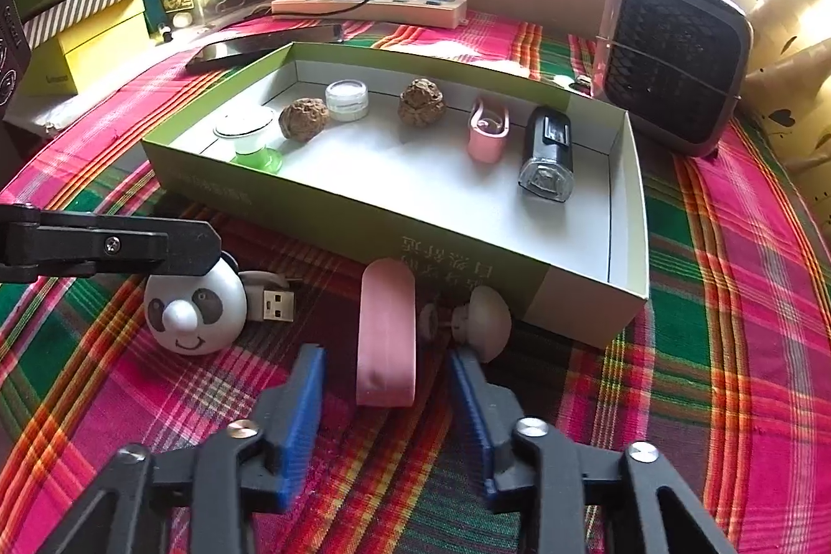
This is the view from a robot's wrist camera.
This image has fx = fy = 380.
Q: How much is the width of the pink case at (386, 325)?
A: 18 millimeters
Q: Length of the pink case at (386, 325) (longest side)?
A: 49 millimeters
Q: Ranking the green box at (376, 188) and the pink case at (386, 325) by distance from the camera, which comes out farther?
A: The green box
